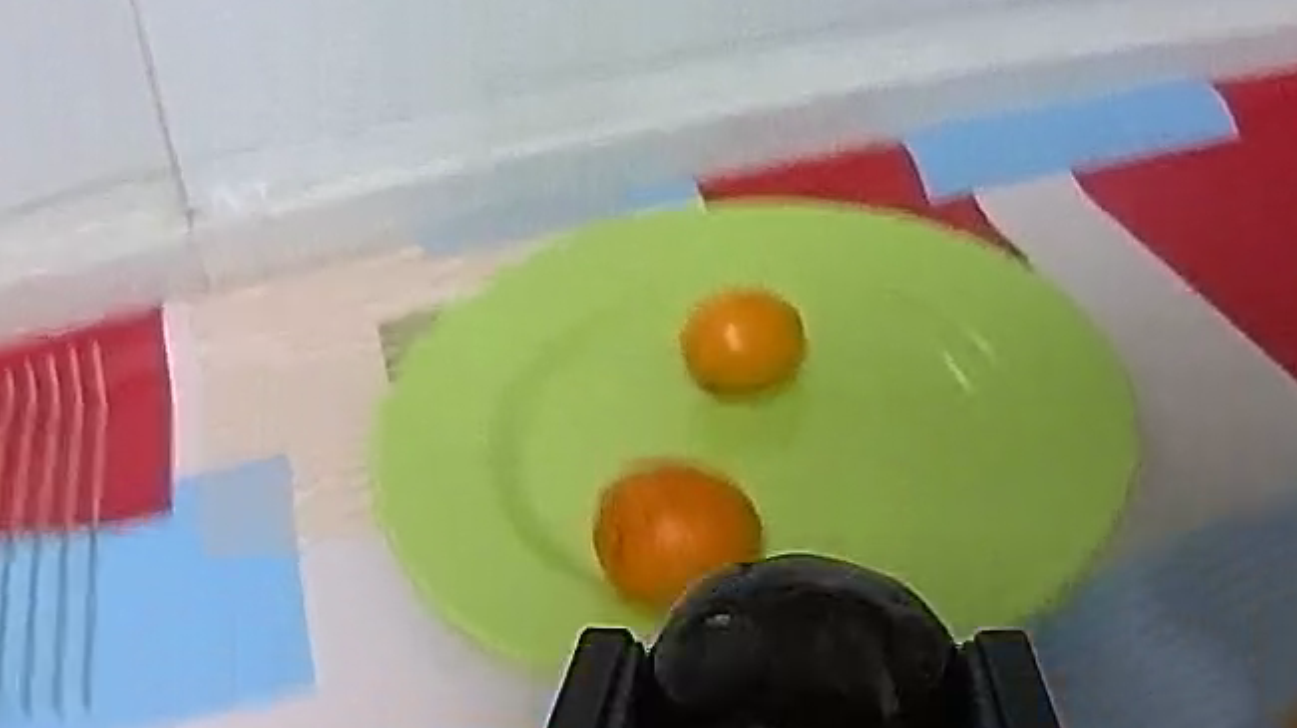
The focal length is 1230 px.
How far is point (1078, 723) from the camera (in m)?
0.277
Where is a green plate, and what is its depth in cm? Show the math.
Pixel: (952, 433)
Endpoints: (374, 460), (1129, 394)
Size in pixels = √((1129 - 374)² + (460 - 394)²) = 758 px
Physical size ≈ 21.6 cm
Distance from the camera = focal length · physical size / size in pixels = 1230 · 21.6 / 758 = 35.1 cm
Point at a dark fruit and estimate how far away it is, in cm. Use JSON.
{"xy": [797, 705], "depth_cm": 10.2}
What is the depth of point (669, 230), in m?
0.424
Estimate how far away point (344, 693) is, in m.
0.286
